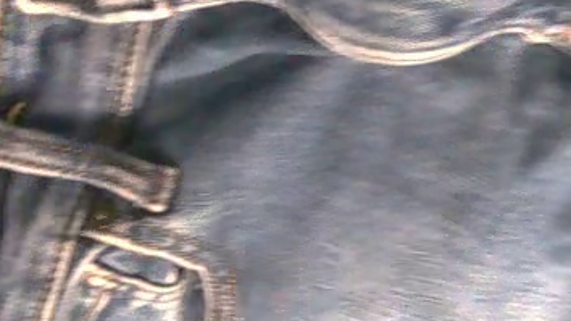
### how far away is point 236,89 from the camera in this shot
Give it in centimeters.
Close to 17.3 centimeters.

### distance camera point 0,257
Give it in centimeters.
It's about 20.2 centimeters away.

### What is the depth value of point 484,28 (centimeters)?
It's roughly 16.0 centimeters from the lens.

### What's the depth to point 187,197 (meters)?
Maybe 0.189 meters.

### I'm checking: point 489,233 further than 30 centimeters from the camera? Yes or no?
No.

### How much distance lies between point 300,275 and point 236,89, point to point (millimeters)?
Close to 75 millimeters.

